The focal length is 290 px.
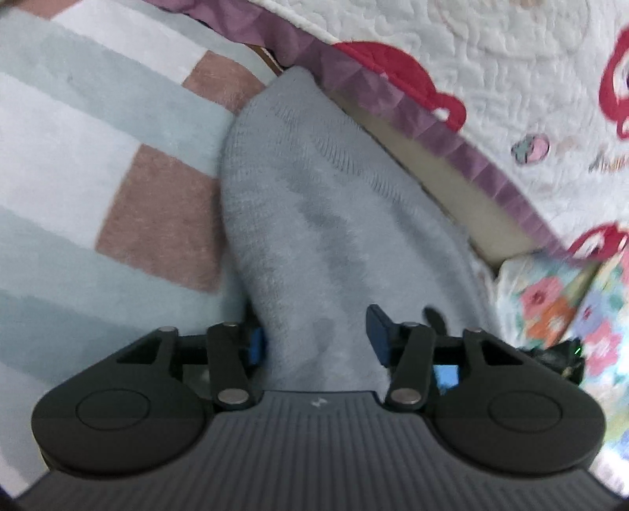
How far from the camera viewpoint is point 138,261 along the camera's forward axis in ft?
0.378

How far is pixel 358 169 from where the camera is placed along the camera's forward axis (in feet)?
0.884

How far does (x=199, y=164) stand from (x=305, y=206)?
2.85 inches

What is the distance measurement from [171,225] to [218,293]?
0.042 metres

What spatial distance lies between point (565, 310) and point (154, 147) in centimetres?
102.9

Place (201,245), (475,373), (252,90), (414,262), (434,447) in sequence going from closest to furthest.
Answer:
(434,447) → (475,373) → (201,245) → (252,90) → (414,262)

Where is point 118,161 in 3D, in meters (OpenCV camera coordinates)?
(-0.102, -0.041, 0.121)

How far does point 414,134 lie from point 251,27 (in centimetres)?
23.5

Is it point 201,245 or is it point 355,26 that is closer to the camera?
point 201,245

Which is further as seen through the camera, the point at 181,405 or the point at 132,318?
the point at 132,318

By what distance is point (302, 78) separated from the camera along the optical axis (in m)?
0.264

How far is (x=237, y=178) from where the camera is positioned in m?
0.160

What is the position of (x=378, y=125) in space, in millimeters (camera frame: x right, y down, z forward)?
(75, -144, 340)

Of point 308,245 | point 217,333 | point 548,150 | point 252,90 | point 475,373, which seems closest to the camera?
point 475,373

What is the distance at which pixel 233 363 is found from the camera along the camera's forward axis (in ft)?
0.242

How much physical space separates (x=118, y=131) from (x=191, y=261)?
3.30 inches

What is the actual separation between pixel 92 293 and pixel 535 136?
1.684 ft

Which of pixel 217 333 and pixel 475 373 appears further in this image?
pixel 217 333

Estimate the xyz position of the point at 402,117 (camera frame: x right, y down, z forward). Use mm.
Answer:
(102, -150, 324)

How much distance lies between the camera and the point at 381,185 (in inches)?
11.40

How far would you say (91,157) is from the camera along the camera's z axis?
0.109m

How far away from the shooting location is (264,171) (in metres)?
0.176

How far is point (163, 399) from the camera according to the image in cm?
5.3
